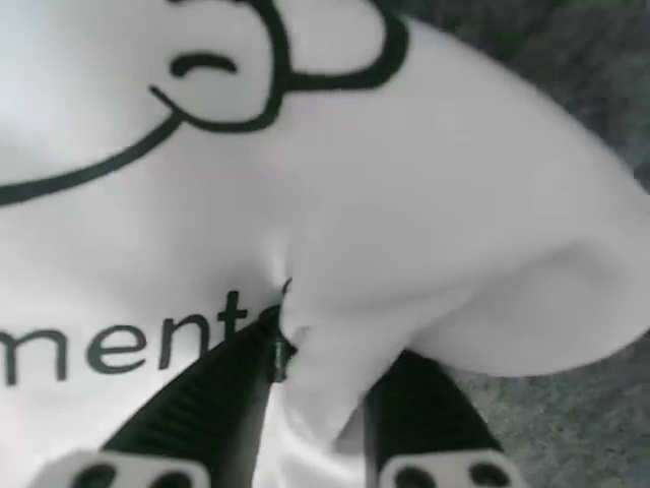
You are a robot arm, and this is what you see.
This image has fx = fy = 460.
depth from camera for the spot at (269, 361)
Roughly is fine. 142 mm
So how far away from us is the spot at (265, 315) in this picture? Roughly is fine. 156 mm
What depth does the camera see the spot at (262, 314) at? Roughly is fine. 156 mm
